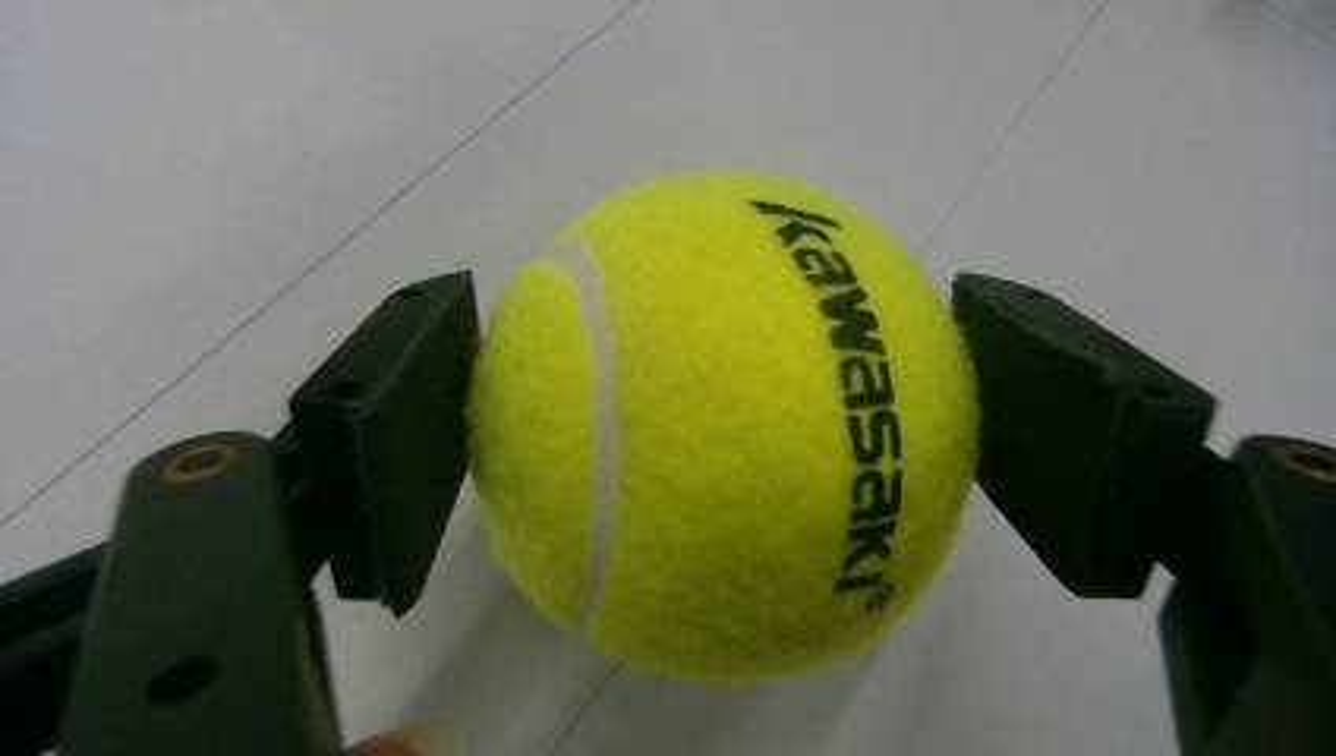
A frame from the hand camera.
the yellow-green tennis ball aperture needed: 65 mm.
